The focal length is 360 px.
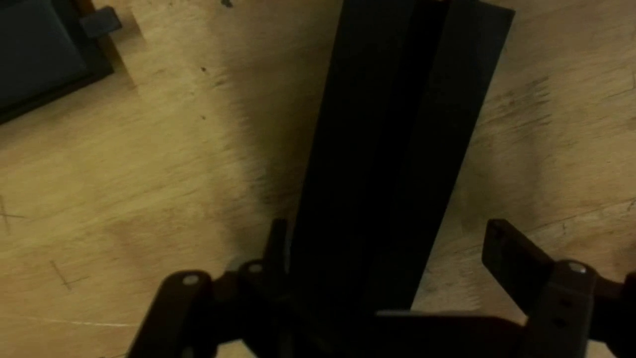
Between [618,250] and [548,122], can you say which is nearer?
[548,122]

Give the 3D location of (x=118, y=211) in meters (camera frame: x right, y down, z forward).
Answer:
(-0.096, 0.014, 0.173)

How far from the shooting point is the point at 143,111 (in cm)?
15.9

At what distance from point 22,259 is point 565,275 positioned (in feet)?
0.759

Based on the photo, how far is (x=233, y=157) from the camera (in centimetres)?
16.7

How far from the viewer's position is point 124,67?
15.3 centimetres

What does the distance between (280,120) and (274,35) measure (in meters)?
0.035

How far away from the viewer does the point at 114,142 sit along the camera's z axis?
16.3 centimetres

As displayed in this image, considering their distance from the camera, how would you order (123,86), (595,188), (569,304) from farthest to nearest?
(595,188)
(123,86)
(569,304)

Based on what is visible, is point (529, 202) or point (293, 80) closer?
point (293, 80)

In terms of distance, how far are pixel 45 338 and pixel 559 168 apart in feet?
0.905

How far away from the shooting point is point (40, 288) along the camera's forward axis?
0.605ft

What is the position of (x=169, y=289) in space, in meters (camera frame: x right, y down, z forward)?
(-0.042, 0.030, 0.101)

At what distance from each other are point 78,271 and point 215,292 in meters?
0.116

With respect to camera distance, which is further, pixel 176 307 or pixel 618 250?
pixel 618 250

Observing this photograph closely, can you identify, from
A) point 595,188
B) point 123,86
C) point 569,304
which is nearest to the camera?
point 569,304

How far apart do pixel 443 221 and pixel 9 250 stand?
21.3cm

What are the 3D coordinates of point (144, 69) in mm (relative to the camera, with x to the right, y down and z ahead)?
(-74, -47, 153)

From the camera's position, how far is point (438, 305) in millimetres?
198

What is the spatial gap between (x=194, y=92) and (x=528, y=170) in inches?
6.23

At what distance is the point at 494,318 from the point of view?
0.096 metres

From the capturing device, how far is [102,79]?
151 mm

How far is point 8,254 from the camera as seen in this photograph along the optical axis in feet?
0.584
